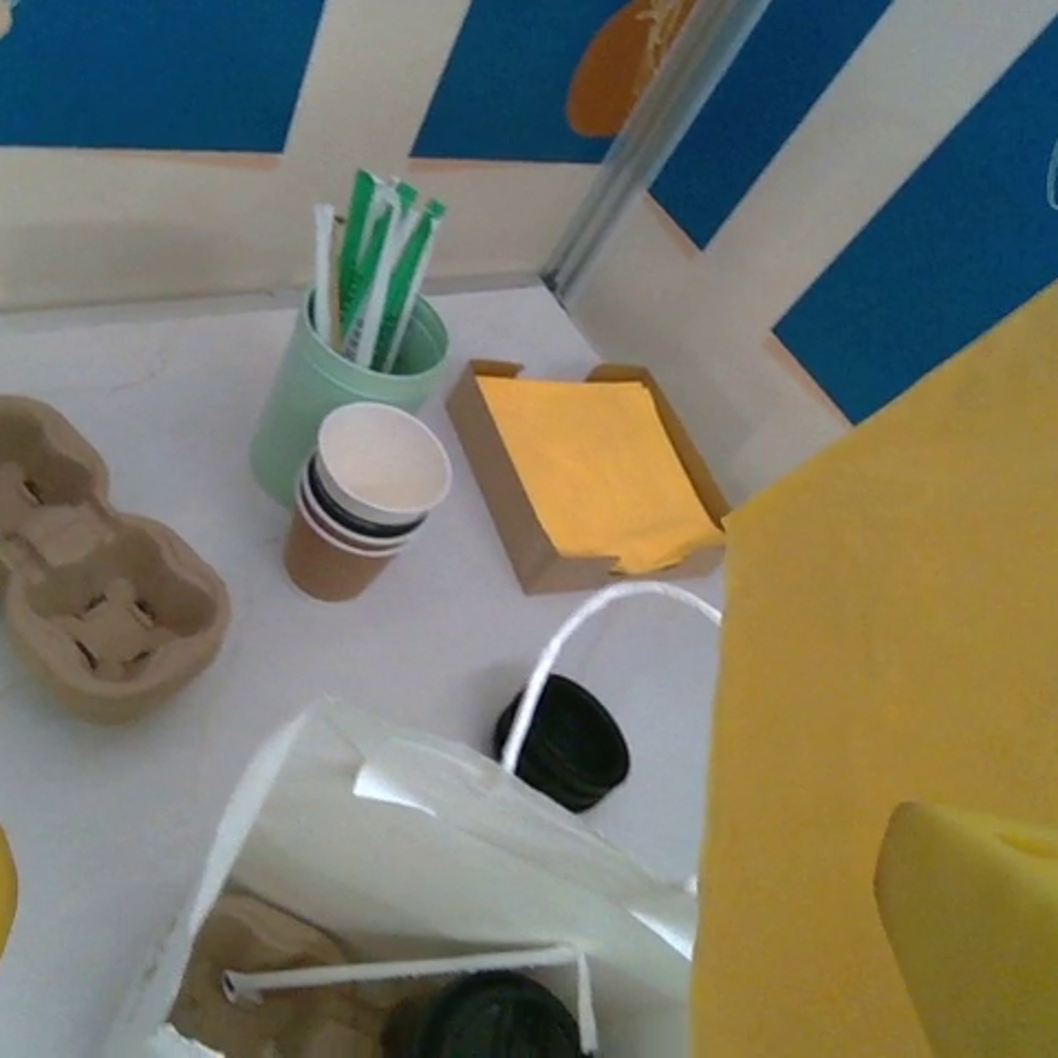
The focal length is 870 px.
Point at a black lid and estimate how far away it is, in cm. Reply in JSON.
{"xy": [494, 1021], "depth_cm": 37.2}
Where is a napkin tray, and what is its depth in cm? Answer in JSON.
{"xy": [594, 472], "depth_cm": 76.0}
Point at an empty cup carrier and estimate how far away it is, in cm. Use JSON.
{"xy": [56, 554], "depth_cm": 48.2}
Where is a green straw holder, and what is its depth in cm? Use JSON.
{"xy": [344, 397], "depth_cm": 56.4}
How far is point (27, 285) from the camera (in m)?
0.68
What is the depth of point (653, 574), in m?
0.74
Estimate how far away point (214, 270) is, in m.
0.77
